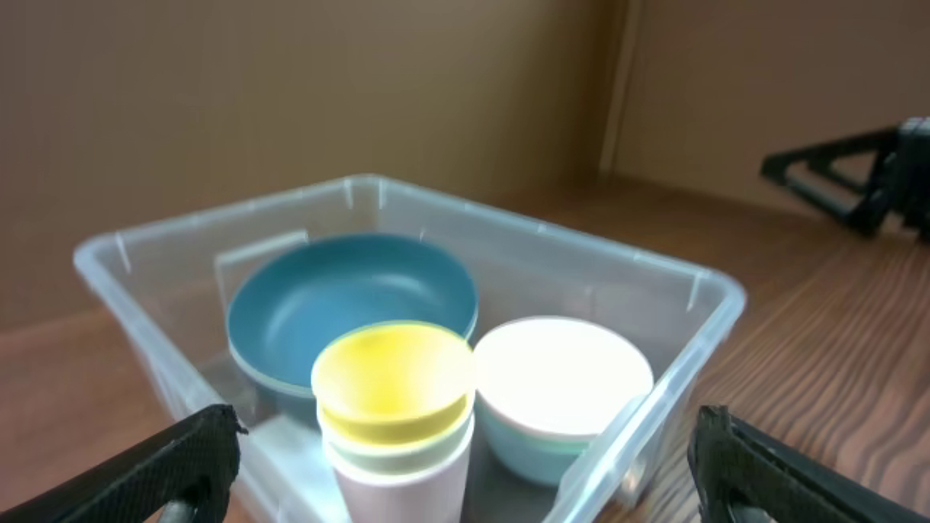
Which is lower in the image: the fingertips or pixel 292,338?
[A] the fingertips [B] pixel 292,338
[A]
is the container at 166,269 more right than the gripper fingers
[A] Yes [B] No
[B]
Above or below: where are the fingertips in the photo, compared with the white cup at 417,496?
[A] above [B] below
[A]
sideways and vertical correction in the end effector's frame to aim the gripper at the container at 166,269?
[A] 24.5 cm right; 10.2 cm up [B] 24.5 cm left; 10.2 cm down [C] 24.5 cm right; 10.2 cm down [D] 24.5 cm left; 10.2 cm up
[B]
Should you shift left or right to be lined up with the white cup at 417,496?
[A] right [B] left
[B]
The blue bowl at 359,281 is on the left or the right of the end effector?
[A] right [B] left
[B]
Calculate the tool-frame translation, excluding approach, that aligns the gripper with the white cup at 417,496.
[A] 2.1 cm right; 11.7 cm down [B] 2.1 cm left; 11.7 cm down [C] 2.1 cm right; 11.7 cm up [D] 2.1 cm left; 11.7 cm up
[B]
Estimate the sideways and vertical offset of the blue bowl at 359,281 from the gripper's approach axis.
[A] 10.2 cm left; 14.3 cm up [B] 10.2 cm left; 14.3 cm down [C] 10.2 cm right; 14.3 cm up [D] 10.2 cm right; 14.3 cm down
[B]
